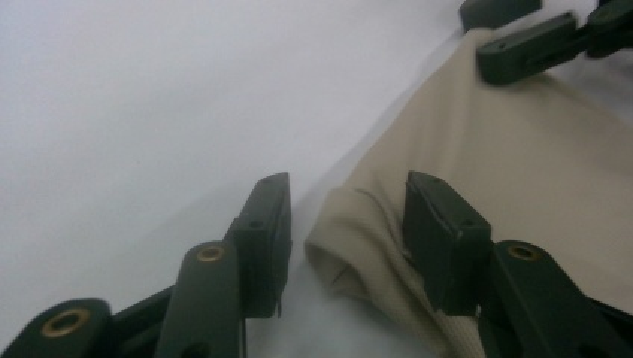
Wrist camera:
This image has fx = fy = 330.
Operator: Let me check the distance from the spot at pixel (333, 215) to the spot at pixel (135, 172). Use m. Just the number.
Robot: 0.081
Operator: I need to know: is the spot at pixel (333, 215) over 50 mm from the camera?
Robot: Yes.
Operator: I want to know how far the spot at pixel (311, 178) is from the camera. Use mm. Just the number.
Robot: 132
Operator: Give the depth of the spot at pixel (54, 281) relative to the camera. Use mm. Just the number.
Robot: 102
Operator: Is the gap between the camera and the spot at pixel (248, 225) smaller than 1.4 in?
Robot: No.
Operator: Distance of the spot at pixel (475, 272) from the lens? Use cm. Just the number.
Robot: 7.1
